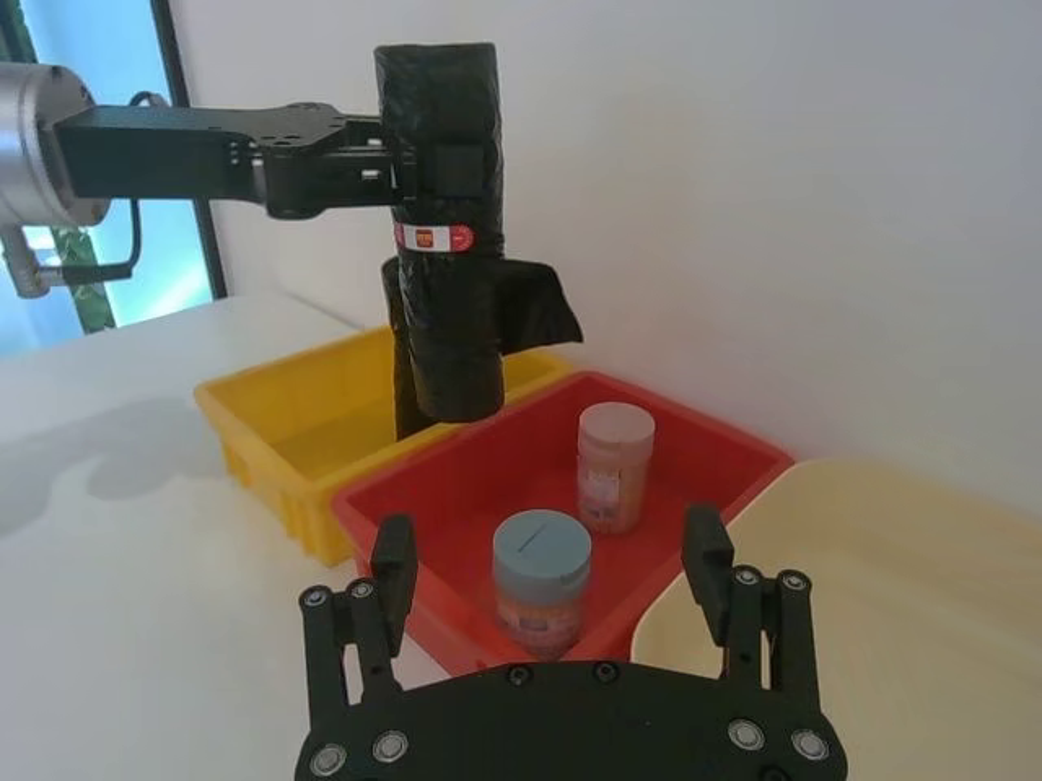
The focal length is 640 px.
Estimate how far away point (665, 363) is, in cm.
48.8
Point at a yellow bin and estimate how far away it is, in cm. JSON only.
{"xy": [302, 422], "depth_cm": 53.8}
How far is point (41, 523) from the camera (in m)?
0.447
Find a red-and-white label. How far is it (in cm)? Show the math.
Pixel: (414, 236)
Edge pixels: (396, 237), (472, 239)
Size in pixels = √((472 − 396)² + (239 − 237)²) = 76 px
Physical size ≈ 3.3 cm
Distance = focal length × physical size ÷ size in pixels = 640 × 3.3 ÷ 76 = 27.8 cm
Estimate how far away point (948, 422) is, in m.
0.368
